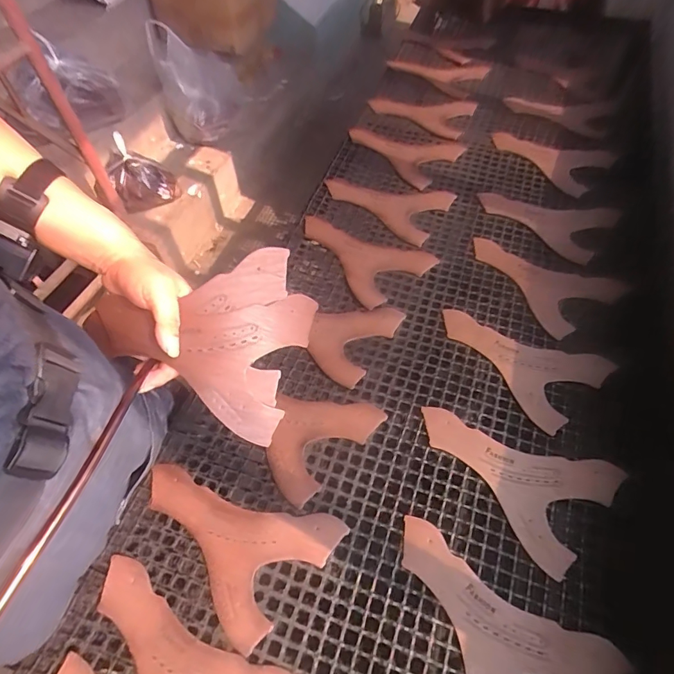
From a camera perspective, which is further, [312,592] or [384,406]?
[384,406]

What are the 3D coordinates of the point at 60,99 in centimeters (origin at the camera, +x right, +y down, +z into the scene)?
(-79.1, -67.7, 129.1)

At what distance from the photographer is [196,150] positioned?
5.756 ft

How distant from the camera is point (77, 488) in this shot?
322mm

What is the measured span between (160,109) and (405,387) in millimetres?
1649

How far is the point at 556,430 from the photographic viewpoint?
0.58 m

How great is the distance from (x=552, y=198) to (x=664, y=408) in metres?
0.46

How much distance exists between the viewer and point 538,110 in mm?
1036

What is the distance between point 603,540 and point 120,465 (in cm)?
51.0

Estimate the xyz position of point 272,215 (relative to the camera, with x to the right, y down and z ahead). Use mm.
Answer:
(-265, -499, 1854)

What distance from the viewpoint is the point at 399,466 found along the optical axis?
548 mm

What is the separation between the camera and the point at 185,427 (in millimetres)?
582

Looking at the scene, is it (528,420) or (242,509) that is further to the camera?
(528,420)

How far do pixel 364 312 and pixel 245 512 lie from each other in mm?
324

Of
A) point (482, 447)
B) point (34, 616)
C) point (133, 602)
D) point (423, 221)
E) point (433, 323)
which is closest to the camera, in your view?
point (34, 616)

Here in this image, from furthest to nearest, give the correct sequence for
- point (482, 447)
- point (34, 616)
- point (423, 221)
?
point (423, 221), point (482, 447), point (34, 616)

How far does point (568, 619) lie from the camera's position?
46.0 centimetres

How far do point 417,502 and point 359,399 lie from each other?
14.6 cm

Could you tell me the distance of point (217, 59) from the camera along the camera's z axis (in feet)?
6.12

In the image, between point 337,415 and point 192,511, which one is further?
point 337,415

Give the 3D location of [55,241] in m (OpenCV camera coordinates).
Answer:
(-0.259, -0.088, 0.417)

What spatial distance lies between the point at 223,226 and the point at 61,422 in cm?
158.7

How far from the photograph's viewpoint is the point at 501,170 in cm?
92.0
